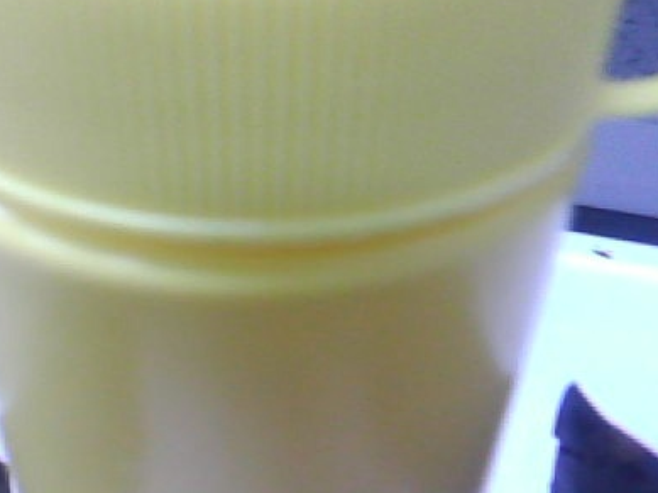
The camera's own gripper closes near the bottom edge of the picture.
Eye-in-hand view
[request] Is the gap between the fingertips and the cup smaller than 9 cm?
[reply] Yes
